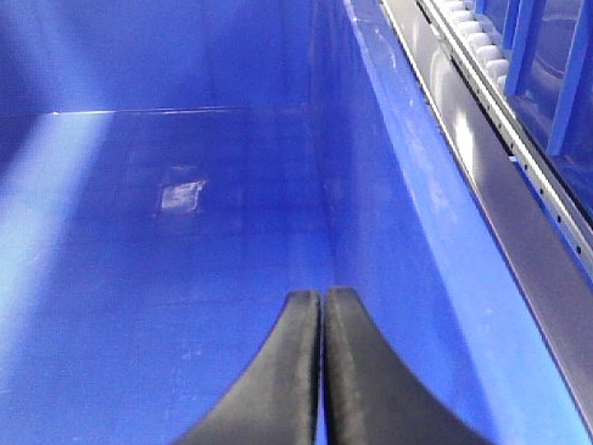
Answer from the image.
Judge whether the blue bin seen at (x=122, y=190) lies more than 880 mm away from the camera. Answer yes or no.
no
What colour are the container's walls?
They are deep blue.
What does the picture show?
It shows the inside of a blue bin seen from above, with a dark gripper at the bottom edge and a metal rail beside the bin.
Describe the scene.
The camera looks down into a smooth blue container with a flat bottom and straight walls. A dark gripper reaches in from the bottom edge, and a metal rail with a row of pale rollers runs along the right side. A small, pale, shiny patch shows on the container's floor.
